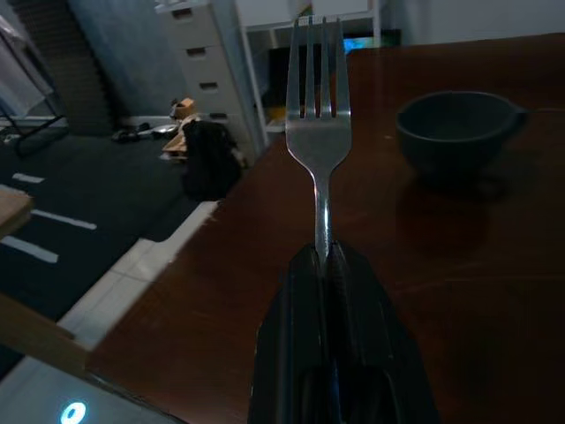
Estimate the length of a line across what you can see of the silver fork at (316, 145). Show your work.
True size: about 2.3 cm
Opposite edges: (287, 145), (350, 145)
Size in the image = 350 - 287 = 63 px
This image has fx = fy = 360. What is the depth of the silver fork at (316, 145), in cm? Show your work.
Distance from the camera = focal length * true size / size in the image = 360 * 2.3 / 63 = 13.1 cm
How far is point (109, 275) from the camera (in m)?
1.40
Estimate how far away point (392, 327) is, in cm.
7.2
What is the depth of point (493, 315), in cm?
24.0
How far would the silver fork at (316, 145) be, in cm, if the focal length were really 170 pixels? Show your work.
Distance from the camera = focal length * true size / size in the image = 170 * 2.3 / 63 = 6.2 cm
